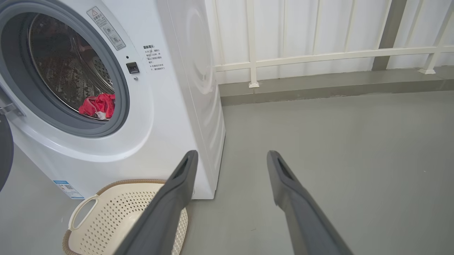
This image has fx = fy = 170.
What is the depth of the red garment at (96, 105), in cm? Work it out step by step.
Actual size ≈ 6.9 cm
Edges: (95, 116), (98, 95)
Size in pixels = √((98 - 95)² + (116 - 95)²) = 21 px
Depth = focal length · actual size / size in pixels = 170 · 6.9 / 21 = 55.9 cm
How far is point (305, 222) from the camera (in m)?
0.063
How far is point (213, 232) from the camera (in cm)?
55.5
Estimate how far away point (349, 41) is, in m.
1.177
